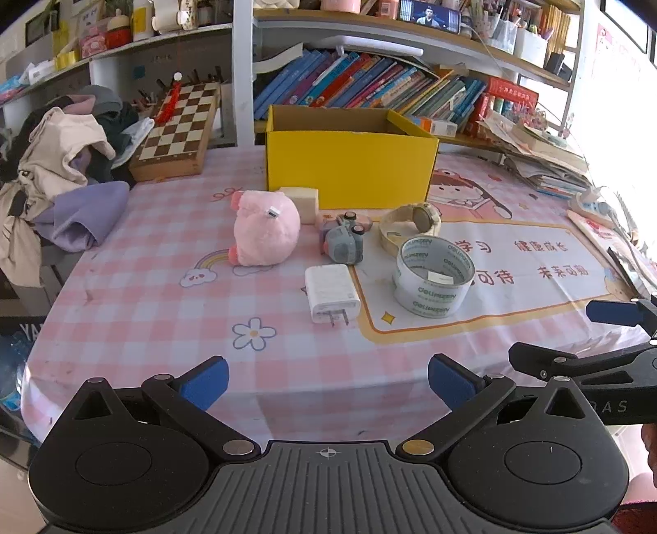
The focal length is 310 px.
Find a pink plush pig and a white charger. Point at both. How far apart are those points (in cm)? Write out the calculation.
Pink plush pig: pixel (265, 230), depth ≈ 29.0 cm
White charger: pixel (331, 293), depth ≈ 27.4 cm
Gap in the image plane ≈ 8.8 cm
Depth gap = 29.0 - 27.4 = 1.6 cm
Straight-line distance = √(gap in the image plane² + depth gap²) = √(8.8² + 1.6²) = 8.9 cm
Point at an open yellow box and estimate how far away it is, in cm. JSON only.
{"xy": [349, 173], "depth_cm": 39.5}
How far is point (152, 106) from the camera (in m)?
0.63
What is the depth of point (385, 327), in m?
0.28
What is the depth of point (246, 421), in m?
0.24
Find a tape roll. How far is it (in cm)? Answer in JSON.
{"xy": [431, 279], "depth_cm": 29.6}
